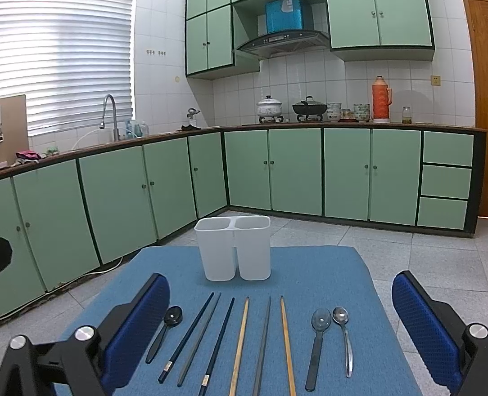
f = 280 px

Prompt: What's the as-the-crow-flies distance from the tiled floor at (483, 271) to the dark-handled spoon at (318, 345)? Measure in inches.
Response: 58.4

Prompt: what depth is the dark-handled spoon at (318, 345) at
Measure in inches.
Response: 14.3

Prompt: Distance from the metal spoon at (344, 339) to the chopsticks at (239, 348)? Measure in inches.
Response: 6.4

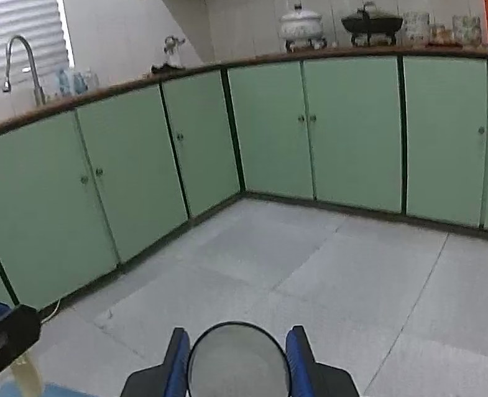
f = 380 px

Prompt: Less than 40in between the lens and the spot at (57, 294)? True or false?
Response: false

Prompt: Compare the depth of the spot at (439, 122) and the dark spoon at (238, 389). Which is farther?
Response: spot at (439, 122)

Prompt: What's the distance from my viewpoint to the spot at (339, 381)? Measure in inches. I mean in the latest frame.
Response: 3.5

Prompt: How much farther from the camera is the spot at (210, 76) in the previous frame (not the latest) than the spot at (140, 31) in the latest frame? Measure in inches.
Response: 24.9

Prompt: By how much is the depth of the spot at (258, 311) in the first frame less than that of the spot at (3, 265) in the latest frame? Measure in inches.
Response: 28.1

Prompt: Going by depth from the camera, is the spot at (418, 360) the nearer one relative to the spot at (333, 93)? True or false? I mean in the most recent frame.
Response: true

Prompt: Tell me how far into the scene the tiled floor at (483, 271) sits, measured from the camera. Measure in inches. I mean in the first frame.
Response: 43.7

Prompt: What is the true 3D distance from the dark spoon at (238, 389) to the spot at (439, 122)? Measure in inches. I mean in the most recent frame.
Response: 60.7

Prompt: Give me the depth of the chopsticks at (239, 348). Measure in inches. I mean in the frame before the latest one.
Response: 14.9

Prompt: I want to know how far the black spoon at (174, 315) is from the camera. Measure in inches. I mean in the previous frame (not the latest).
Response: 17.9

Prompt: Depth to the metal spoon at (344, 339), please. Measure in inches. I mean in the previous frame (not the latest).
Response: 14.4

